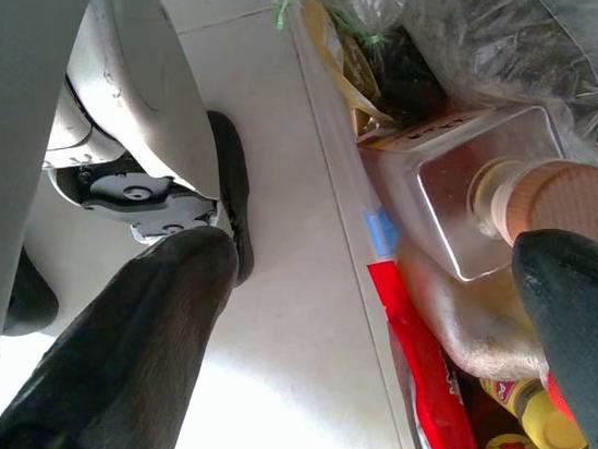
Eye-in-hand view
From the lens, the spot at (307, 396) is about 23.6 in away.
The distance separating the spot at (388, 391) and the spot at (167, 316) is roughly 23.3 in.
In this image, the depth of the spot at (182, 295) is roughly 2.9 in.
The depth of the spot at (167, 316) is 2.7 in.
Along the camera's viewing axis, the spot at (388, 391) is 23.7 in out.
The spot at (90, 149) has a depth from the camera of 6.7 in.
